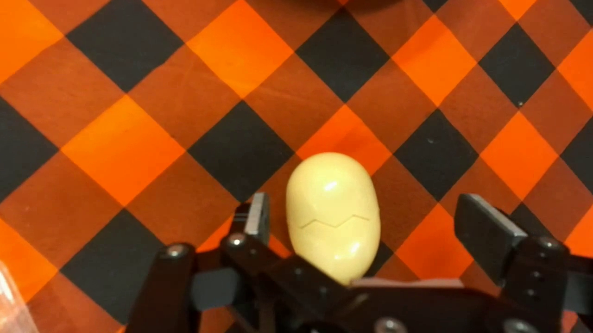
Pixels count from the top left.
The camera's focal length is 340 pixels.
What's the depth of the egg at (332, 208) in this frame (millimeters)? 155 mm
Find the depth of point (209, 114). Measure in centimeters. 18.3 cm
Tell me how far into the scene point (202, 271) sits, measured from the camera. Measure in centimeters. 10.7 cm
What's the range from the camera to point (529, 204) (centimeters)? 21.5 cm
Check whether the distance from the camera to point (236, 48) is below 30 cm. Yes
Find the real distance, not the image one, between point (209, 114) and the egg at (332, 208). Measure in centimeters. 8.4 cm
